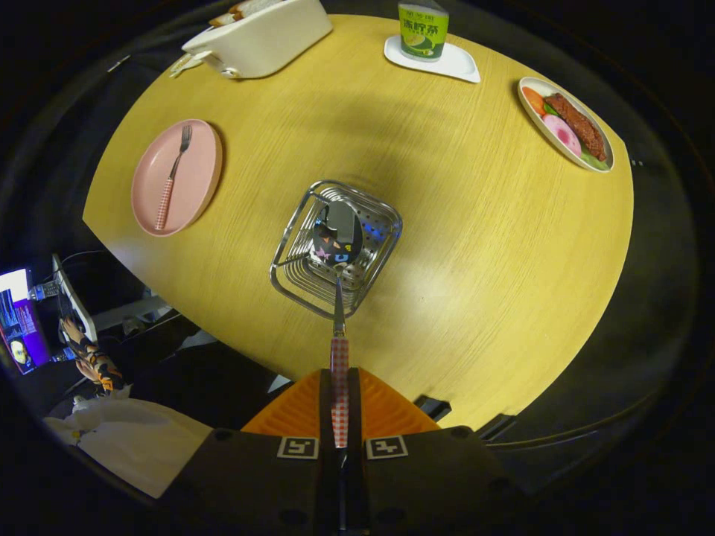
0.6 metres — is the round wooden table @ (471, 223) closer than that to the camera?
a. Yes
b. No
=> a.
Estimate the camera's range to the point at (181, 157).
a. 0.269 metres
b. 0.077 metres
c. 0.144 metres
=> a.
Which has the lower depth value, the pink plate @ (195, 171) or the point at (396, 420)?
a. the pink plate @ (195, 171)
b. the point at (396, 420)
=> b.
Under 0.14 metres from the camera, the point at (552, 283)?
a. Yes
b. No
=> b.
